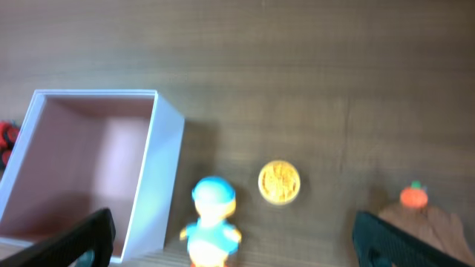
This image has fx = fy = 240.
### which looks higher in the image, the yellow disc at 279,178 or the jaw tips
In the image, the yellow disc at 279,178 appears higher than the jaw tips.

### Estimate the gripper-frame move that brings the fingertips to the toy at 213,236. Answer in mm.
The hand-frame displacement from the fingertips to the toy at 213,236 is 26 millimeters to the left, 155 millimeters down and 133 millimeters forward.

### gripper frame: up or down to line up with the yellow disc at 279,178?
Move down.

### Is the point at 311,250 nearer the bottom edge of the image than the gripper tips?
Yes.

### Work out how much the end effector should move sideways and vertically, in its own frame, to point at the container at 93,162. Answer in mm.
It's 230 millimeters to the left and 131 millimeters down.

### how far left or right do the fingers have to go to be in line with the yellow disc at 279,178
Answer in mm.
54 millimeters to the right, roughly.

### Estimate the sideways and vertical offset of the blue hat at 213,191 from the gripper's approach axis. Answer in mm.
To line the gripper up with the blue hat at 213,191 in its own frame, it should move 27 millimeters to the left and 113 millimeters down.

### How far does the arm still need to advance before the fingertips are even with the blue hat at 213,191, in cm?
Roughly 16.1 centimeters.

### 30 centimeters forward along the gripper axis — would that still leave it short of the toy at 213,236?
No.

